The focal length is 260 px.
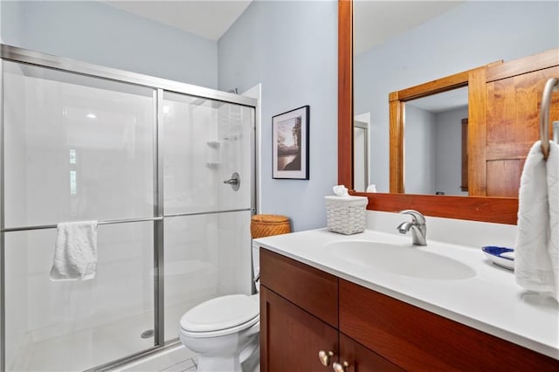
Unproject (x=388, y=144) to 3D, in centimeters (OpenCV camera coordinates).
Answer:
(49, -19, 119)

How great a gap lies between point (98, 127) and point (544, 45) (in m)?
2.20

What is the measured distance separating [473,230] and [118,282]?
2.14 meters

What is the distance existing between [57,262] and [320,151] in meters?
1.56

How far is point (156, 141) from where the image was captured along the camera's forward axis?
1.77 metres

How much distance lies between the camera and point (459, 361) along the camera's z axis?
49 centimetres

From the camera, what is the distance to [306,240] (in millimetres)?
1068

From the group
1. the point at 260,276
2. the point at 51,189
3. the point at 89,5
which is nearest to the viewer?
the point at 260,276

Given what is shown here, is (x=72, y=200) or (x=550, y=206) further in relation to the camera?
(x=72, y=200)

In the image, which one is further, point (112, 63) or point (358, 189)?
point (112, 63)

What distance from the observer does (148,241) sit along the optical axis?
188cm

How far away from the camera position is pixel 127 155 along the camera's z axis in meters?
1.79

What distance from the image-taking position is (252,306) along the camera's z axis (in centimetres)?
145

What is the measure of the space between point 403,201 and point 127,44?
2479 millimetres

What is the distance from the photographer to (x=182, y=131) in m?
1.95

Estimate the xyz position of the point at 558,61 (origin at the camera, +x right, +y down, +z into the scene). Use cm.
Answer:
(79, -35, 75)

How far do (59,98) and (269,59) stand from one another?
1.33m

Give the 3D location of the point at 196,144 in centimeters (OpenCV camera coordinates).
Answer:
(-64, -32, 204)

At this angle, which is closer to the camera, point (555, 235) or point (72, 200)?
point (555, 235)

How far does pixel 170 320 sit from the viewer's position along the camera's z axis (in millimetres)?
1876

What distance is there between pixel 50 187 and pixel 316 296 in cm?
175

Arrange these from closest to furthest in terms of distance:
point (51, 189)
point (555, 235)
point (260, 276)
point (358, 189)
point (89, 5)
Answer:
point (555, 235) → point (260, 276) → point (358, 189) → point (51, 189) → point (89, 5)

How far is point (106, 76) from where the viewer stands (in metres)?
1.54
